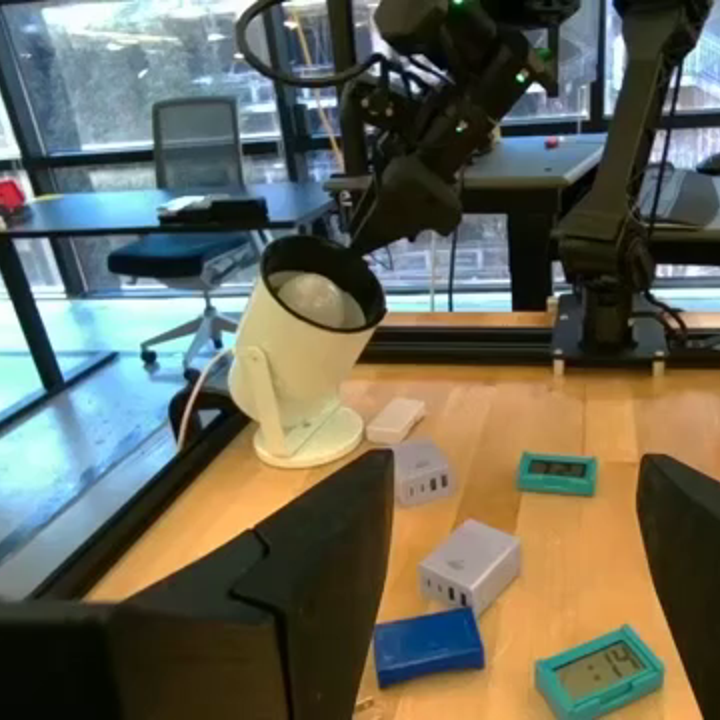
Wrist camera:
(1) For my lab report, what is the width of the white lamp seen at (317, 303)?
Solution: 3.8in
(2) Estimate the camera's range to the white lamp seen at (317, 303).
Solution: 21.6in
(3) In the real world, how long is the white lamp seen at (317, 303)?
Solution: 8.0in
